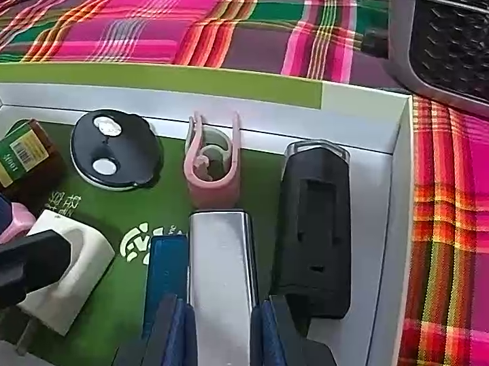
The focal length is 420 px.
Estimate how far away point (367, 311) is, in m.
0.138
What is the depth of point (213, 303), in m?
0.121
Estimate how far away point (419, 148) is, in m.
0.180
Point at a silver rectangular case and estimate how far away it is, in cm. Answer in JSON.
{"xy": [224, 312], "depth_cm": 12.0}
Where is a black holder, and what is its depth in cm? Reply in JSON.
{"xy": [312, 237], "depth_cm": 13.5}
